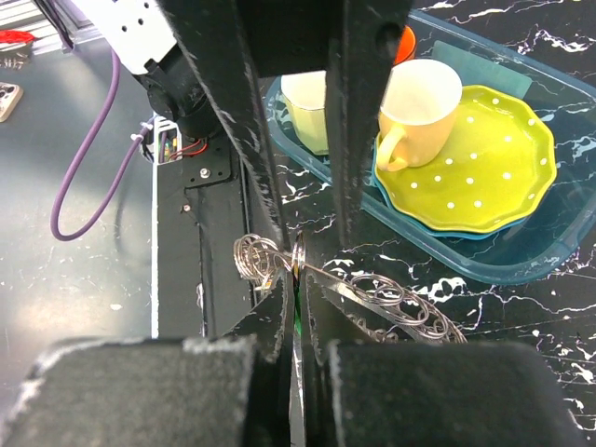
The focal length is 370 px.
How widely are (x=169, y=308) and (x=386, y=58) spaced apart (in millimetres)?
417

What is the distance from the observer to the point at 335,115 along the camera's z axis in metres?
0.125

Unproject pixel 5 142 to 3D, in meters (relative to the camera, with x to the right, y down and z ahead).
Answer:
(-0.494, -0.141, 0.600)

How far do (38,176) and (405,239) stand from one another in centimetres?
55.7

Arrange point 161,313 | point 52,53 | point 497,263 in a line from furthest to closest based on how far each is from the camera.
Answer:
point 52,53, point 161,313, point 497,263

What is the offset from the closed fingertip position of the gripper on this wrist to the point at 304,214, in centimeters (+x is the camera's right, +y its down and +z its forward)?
(0.5, -3.6, 31.9)

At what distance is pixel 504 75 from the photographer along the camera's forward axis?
1.374 ft

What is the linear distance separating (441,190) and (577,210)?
0.131 meters

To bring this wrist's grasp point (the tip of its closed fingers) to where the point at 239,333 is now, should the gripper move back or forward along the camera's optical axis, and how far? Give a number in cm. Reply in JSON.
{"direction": "back", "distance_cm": 6.7}

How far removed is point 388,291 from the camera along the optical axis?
416 mm

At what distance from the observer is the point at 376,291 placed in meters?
0.409

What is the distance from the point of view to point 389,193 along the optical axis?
0.421m

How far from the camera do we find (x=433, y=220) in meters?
0.409

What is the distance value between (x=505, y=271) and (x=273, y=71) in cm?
28.0

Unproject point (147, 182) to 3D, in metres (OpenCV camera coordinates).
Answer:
(-0.222, -0.064, 0.523)

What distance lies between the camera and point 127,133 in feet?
1.845

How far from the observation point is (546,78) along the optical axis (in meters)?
0.392

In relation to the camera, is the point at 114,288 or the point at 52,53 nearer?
the point at 114,288

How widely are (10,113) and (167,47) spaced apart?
16.67 inches

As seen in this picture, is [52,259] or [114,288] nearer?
[114,288]

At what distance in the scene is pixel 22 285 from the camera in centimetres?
49.7

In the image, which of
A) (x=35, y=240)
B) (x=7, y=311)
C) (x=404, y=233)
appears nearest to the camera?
(x=404, y=233)

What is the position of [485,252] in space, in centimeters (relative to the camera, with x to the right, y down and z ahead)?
(20.9, 2.9, 41.2)

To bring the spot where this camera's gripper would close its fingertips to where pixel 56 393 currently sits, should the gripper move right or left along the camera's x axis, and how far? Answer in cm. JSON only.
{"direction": "left", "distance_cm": 2.0}

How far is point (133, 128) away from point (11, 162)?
21.4cm

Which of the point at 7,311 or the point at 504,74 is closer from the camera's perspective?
the point at 504,74

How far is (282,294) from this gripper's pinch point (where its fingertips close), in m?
0.037
